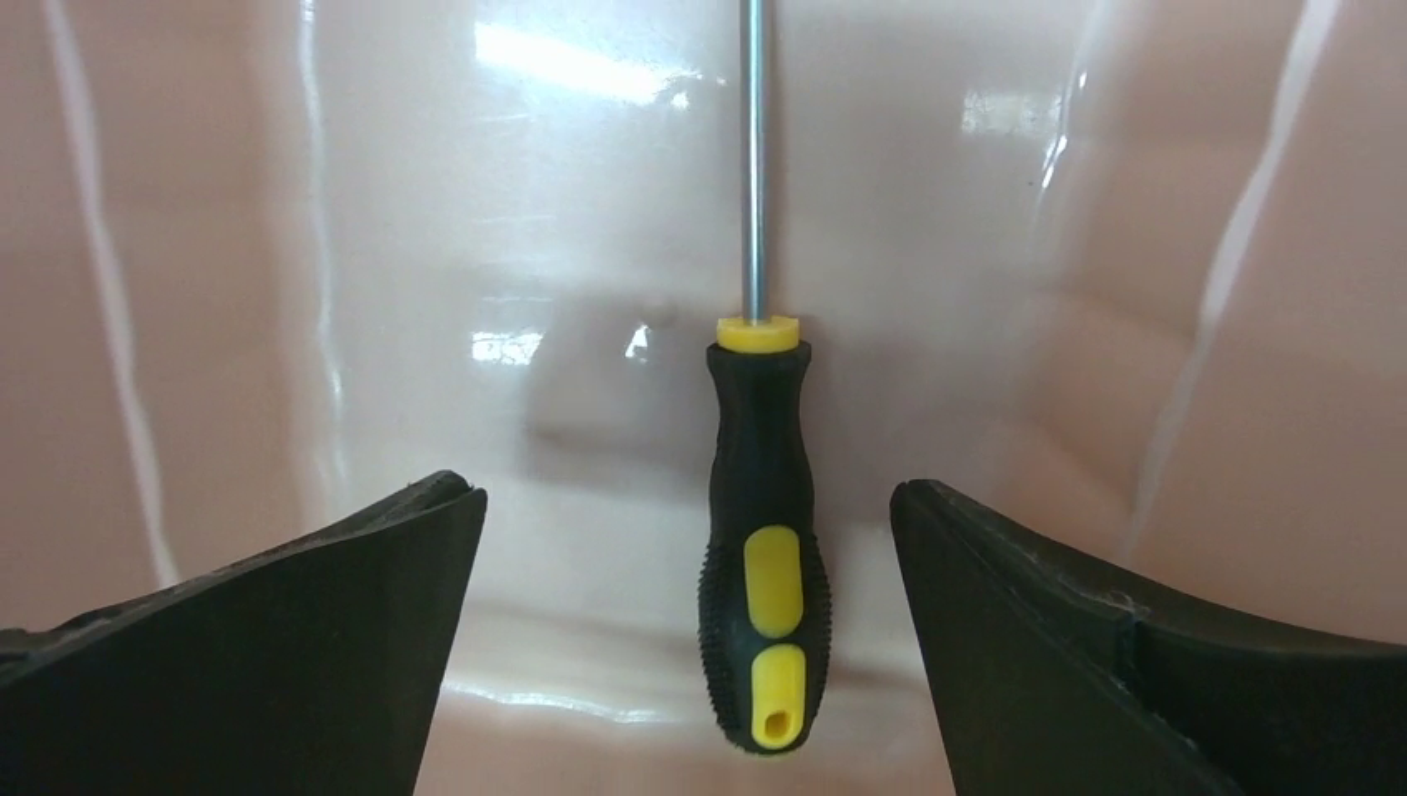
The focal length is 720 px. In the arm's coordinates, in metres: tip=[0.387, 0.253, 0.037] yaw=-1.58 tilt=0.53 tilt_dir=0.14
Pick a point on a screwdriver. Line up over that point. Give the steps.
Screwdriver: pixel (764, 589)
Where the gripper would land: (692, 442)
Gap right in the image ≈ 0.017 m
Gap up in the image ≈ -0.023 m
Image right, in the arm's axes = (cos(yaw), sin(yaw)) = (cos(-1.58), sin(-1.58)) = (-0.009, -1.000)
Image up, in the arm's axes = (-sin(yaw), cos(yaw)) = (1.000, -0.009)
Move = gap right × image right + gap up × image up = 0.017 × (-0.009, -1.000) + (-0.023) × (1.000, -0.009) = (-0.023, -0.017) m
Goal = tip + move = (0.387, 0.253) + (-0.023, -0.017) = (0.364, 0.236) m
Distance to move = √((-0.023)² + (-0.017)²) = 0.029 m
Lined up before moving (within 0.02 m)? 0.029 ≥ 0.02, so no
